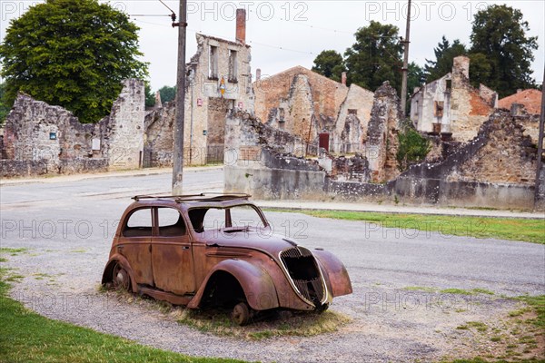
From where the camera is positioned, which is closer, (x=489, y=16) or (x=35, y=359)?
(x=35, y=359)

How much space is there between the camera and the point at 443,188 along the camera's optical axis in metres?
23.5

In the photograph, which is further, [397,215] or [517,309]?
[397,215]

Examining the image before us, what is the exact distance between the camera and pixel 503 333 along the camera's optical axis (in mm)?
8742

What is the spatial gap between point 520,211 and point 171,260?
16547 mm

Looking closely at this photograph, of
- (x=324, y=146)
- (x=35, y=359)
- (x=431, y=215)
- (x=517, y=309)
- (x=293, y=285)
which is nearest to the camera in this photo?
(x=35, y=359)

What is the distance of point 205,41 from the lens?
4581cm

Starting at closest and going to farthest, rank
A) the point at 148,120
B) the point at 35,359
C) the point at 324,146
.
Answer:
the point at 35,359, the point at 148,120, the point at 324,146

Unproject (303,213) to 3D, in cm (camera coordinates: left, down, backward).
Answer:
(-101, 104, -2191)

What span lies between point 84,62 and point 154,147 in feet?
32.4

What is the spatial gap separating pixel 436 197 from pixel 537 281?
1131 cm

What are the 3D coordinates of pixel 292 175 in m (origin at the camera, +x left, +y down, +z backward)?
(-0.75, -0.22, -24.88)

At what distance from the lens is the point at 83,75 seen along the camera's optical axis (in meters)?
48.4

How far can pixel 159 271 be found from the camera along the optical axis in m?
9.64

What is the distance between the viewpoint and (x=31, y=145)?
3712cm

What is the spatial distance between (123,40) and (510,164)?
35864mm

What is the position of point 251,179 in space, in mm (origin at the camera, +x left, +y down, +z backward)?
(796, -85, -25234)

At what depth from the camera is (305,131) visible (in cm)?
6297

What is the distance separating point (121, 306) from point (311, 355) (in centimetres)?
343

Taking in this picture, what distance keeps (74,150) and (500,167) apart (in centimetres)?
2447

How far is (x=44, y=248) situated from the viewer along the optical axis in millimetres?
14445

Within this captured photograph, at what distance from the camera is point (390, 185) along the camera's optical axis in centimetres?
2412

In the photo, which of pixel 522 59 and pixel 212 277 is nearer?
pixel 212 277
